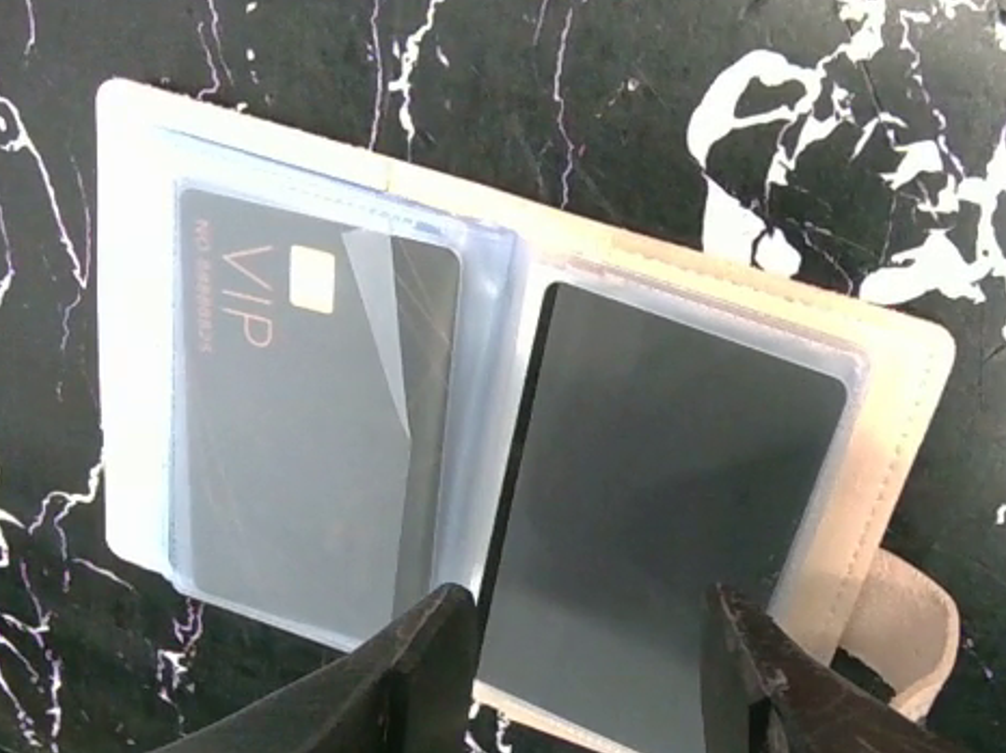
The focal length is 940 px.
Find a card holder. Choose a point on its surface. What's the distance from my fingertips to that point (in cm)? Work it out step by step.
Where the fingertips would meet: at (580, 606), depth: about 14.9 cm
Card holder: at (447, 387), depth: about 17.5 cm
Ahead = object depth - fingertip depth = 17.5 - 14.9 = 2.6 cm
Right of the fingertips: about -2.6 cm
Down from the fingertips: about -3.8 cm
Total distance = sqrt(ahead^2 + right^2 + down^2) = sqrt(2.6^2 + (-2.6)^2 + (-3.8)^2) = 5.3 cm
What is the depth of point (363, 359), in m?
0.178
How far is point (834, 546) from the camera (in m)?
0.164
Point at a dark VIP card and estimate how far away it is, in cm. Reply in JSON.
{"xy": [314, 296], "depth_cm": 17.6}
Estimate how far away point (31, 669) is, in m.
0.243
